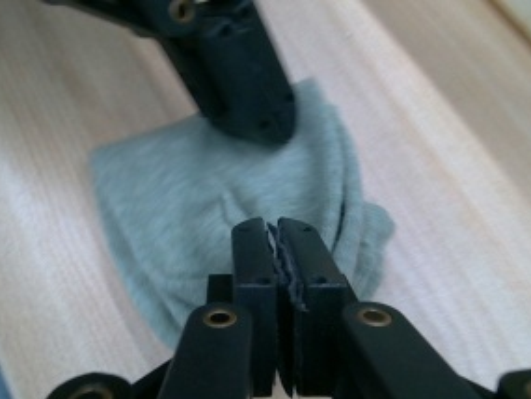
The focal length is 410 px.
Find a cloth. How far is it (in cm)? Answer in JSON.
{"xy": [185, 179], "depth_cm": 11.9}
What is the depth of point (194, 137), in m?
0.125
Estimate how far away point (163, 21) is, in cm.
9.6
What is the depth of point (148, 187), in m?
0.122
